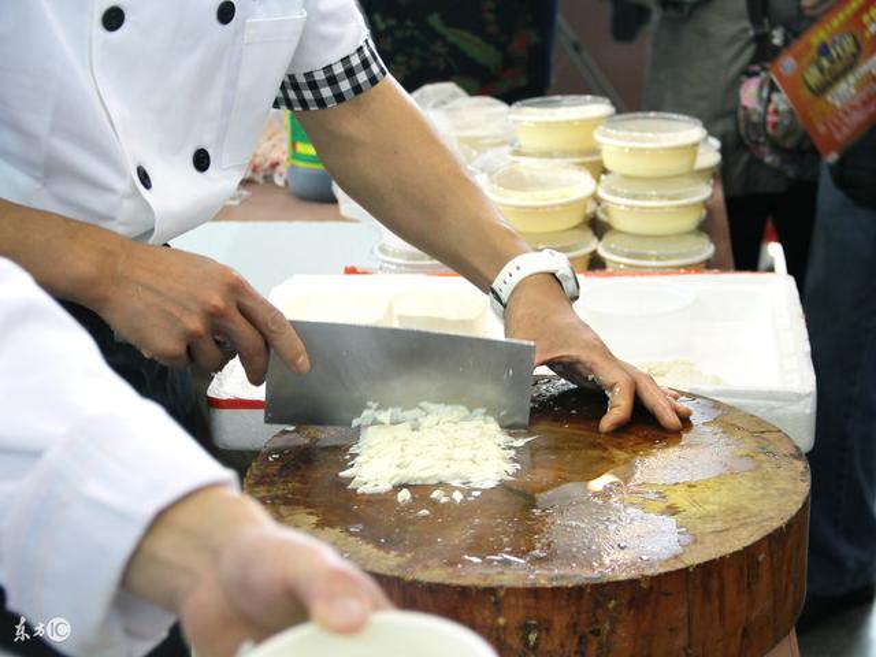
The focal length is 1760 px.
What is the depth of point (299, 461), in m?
1.386
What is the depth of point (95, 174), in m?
1.415
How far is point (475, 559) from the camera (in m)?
1.243
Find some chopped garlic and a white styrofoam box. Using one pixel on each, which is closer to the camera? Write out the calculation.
Chopped garlic: pixel (430, 449), depth ≈ 137.9 cm
White styrofoam box: pixel (713, 340), depth ≈ 173.4 cm
Compare the depths: 137.9 < 173.4
Answer: chopped garlic
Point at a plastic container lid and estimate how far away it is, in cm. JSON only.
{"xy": [656, 249], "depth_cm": 199.9}
